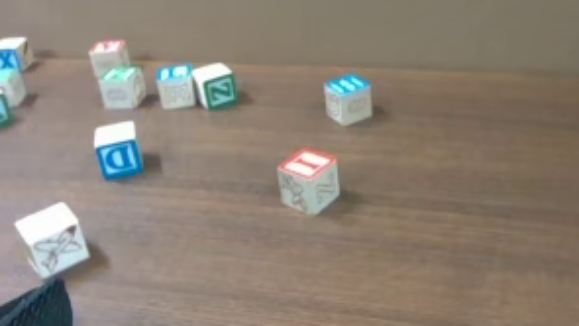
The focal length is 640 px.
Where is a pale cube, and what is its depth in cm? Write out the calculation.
Position in the image: (52, 232)
Endpoints: (40, 210), (66, 270)
Size in the image = sqrt((66 - 40)^2 + (270 - 210)^2) = 65 px
Physical size: about 3.9 cm
Distance = focal length * physical size / size in the image = 640 * 3.9 / 65 = 38.4 cm
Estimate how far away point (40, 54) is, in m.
0.73
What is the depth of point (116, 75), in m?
0.58
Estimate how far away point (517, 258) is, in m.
0.37
